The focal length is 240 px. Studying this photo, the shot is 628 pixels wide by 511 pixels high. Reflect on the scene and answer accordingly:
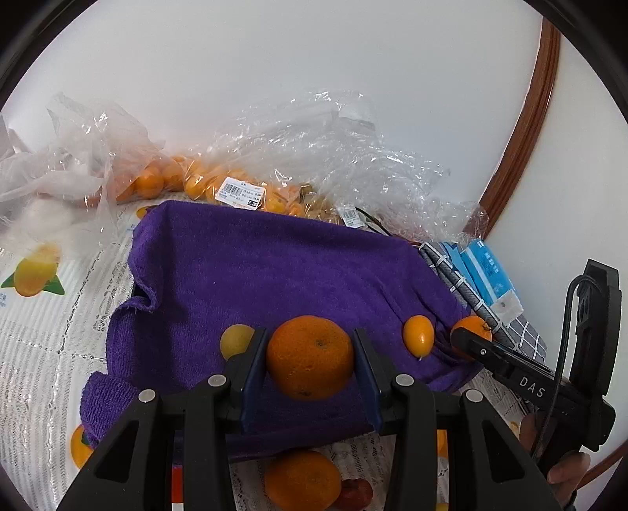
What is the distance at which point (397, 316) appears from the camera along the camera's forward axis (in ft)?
0.809

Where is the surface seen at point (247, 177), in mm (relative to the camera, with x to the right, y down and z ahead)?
(-84, -127, 296)

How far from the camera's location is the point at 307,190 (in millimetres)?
338

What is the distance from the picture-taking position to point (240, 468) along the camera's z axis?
0.098 metres

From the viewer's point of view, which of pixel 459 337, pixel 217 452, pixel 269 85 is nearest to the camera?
pixel 217 452

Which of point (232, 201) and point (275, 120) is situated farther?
point (275, 120)

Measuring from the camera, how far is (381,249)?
31.8 cm

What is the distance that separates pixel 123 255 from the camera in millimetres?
172

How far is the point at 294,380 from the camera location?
3.71 inches

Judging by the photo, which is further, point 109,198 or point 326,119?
point 326,119

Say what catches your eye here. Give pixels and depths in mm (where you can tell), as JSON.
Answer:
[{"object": "mandarin", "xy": [310, 355], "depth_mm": 97}, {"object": "red fruit", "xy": [356, 493]}, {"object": "purple towel", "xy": [255, 275], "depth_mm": 215}, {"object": "yellowish kumquat", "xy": [235, 339], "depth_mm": 136}, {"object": "orange kumquat", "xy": [420, 335], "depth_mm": 203}]

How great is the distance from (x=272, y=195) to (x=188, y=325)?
198 millimetres

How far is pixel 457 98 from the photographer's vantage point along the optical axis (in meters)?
0.347

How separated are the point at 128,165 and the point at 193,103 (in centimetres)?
16.2

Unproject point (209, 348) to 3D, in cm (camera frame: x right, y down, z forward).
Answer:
(-6.7, 5.0, 14.5)

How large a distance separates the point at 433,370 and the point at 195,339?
0.214 metres

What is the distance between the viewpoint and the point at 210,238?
214 millimetres

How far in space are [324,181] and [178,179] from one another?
0.699 feet
